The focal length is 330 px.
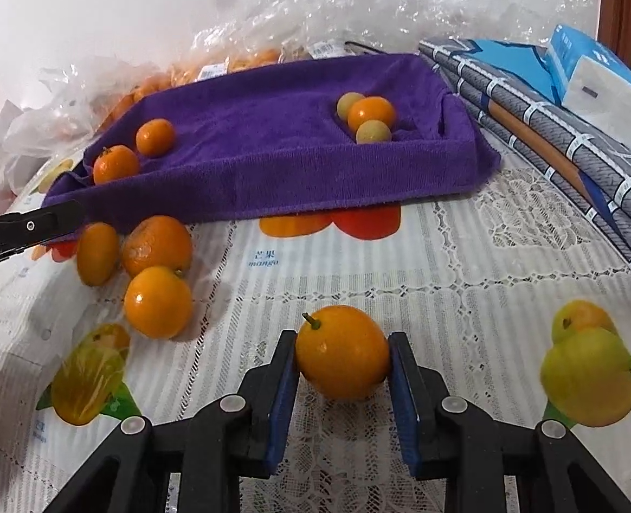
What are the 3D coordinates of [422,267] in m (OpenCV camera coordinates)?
(0.052, 0.005, 0.157)

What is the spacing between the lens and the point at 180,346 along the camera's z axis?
0.489 ft

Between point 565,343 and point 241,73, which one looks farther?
point 241,73

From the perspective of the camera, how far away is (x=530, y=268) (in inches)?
5.63

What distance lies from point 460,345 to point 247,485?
0.332ft

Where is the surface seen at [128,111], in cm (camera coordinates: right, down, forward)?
(-22.4, -16.8, 32.2)

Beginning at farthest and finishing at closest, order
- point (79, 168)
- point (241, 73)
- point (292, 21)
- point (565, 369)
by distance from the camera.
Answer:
point (292, 21)
point (241, 73)
point (79, 168)
point (565, 369)

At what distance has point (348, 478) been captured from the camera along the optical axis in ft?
0.318

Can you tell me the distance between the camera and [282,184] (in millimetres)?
186

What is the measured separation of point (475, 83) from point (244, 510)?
12.01 inches

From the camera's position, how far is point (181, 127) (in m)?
0.323

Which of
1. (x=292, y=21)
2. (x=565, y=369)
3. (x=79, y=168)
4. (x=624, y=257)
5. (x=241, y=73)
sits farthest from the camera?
(x=292, y=21)

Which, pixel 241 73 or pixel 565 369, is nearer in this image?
pixel 565 369

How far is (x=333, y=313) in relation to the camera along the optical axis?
0.107 m

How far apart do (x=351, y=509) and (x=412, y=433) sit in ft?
0.156

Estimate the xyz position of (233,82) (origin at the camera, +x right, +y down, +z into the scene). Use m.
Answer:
(-0.095, -0.194, 0.331)

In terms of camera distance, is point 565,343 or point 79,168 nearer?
point 565,343

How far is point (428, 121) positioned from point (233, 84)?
0.229 metres

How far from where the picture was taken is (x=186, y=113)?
338mm

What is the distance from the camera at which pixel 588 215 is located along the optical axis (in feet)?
0.499

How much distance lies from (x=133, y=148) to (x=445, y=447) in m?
0.377

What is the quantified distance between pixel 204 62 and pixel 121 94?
0.423 ft

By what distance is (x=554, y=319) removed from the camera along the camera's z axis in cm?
12.2
